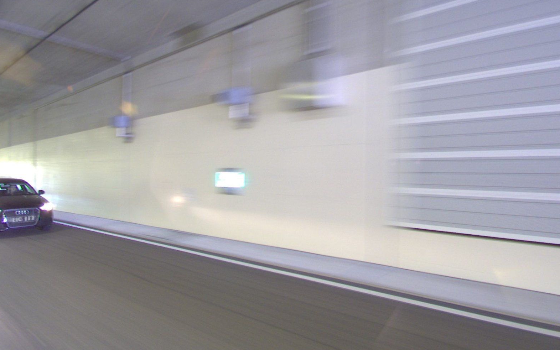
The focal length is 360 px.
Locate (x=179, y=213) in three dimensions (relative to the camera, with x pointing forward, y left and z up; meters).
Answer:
(8.91, 2.54, -0.94)

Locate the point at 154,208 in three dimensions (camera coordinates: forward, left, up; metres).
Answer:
(9.70, 3.49, -0.91)

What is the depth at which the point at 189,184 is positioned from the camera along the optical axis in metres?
8.64

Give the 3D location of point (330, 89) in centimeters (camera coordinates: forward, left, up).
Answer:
(586, -82, 137)

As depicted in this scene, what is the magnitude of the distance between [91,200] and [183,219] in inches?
218

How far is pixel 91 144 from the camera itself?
1226 centimetres

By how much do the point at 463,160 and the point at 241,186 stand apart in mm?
4230

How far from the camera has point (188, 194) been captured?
8.69 m

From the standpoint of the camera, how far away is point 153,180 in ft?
31.8

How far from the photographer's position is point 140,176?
33.2 ft

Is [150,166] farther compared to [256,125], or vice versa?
[150,166]

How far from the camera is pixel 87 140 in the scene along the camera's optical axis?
12444 millimetres

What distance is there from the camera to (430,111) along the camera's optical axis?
5092 mm

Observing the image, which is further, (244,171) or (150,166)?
(150,166)

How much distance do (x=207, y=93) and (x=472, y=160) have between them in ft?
18.7

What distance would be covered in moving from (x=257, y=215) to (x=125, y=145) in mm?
5726

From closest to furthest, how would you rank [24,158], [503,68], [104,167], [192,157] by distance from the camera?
1. [503,68]
2. [192,157]
3. [104,167]
4. [24,158]

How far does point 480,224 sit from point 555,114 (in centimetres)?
151

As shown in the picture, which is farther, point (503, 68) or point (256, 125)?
point (256, 125)

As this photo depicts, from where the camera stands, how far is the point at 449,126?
4.97 meters

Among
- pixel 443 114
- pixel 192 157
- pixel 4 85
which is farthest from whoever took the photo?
pixel 4 85

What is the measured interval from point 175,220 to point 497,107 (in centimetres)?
730

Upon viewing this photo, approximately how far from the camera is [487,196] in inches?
184
